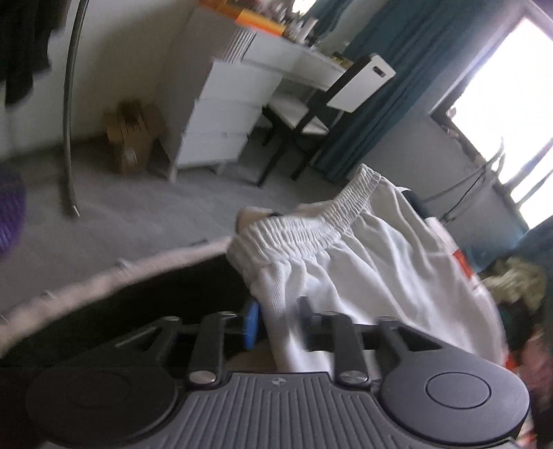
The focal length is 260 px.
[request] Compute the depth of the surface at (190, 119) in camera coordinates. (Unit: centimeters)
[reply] Around 92.5 cm.
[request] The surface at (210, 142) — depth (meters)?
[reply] It's 1.110 m away.
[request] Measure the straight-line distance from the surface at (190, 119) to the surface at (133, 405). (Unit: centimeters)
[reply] It's about 108.2 cm.
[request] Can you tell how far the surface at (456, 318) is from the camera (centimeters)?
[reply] 39.2 cm from the camera.
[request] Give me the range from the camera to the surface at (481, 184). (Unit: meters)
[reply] It's about 1.261 m away.
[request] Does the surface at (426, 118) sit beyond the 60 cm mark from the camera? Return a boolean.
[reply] true
